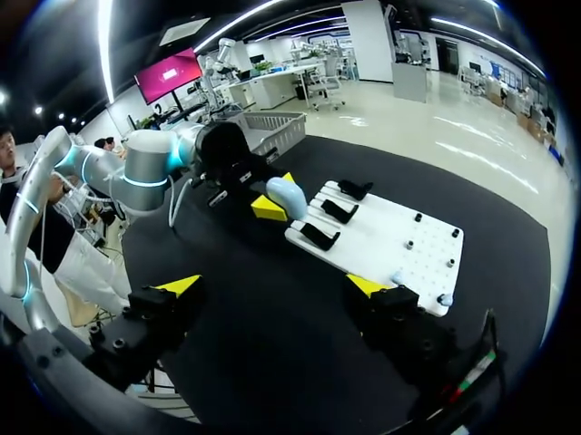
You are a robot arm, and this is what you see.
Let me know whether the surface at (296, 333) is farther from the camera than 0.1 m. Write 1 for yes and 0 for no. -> 1
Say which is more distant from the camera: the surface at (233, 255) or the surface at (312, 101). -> The surface at (312, 101) sits farther back.
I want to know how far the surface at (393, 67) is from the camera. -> That's 2.30 m.
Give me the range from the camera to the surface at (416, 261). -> Looks like 0.23 m.
